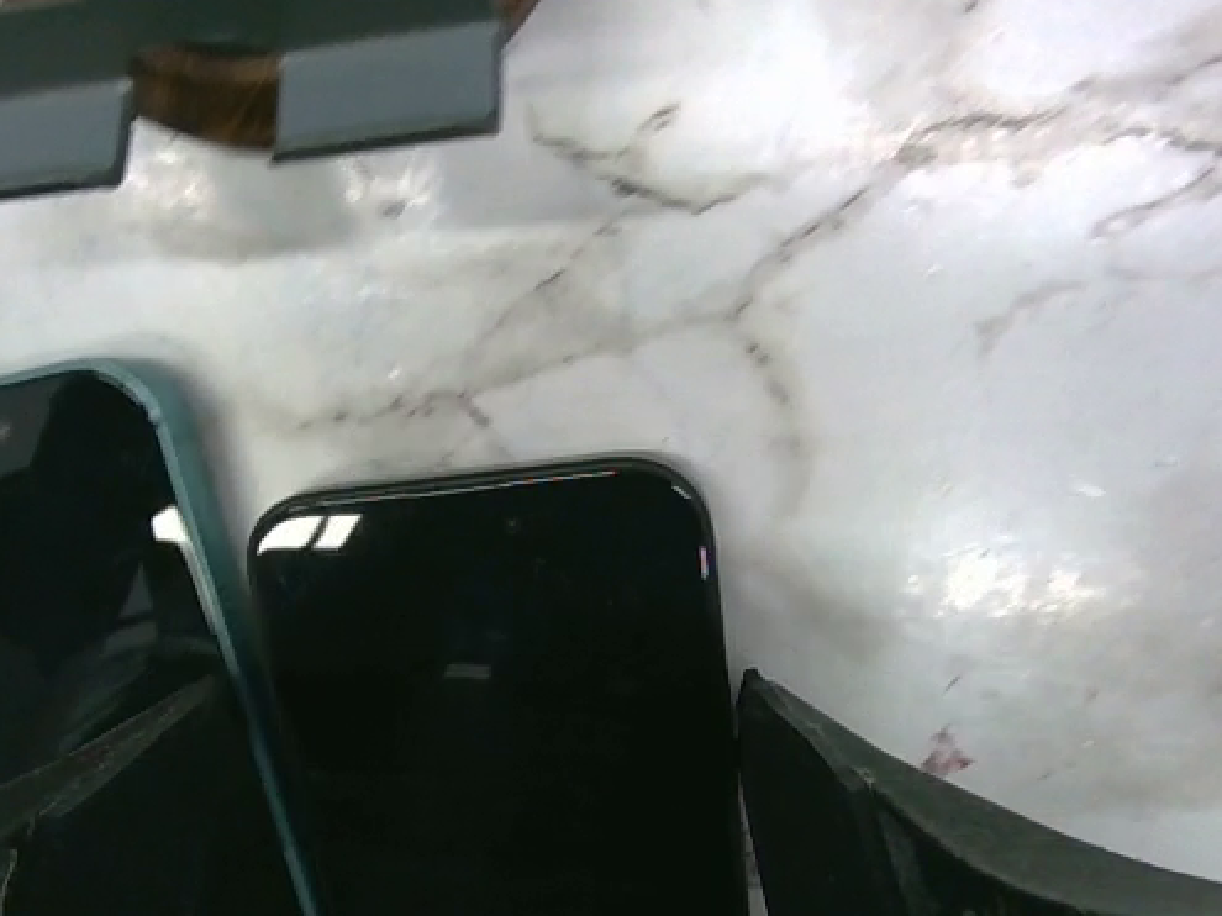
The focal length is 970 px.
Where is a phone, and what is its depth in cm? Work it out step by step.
Pixel: (494, 643)
Opposite edges: (314, 852), (736, 807)
Size in the image = sqrt((736 - 314)^2 + (852 - 807)^2) = 424 px
Real size ≈ 7.0 cm
Depth = focal length * real size / size in the image = 970 * 7.0 / 424 = 16.0 cm
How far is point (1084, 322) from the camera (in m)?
0.130
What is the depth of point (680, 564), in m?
0.140
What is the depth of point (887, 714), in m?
0.149
